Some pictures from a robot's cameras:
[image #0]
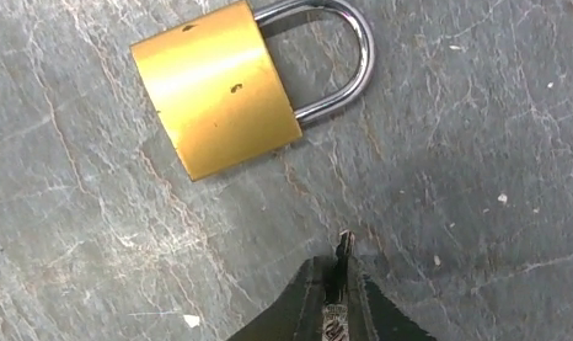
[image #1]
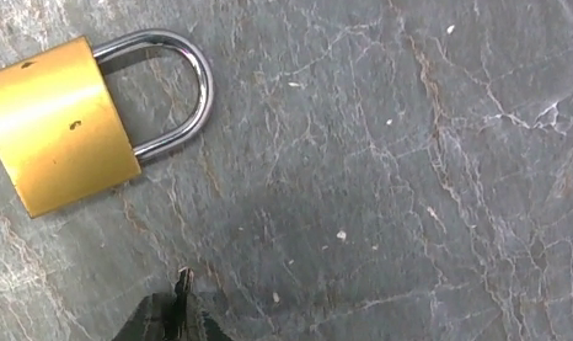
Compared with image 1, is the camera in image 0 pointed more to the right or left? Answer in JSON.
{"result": "left"}
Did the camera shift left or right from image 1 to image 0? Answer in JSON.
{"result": "left"}
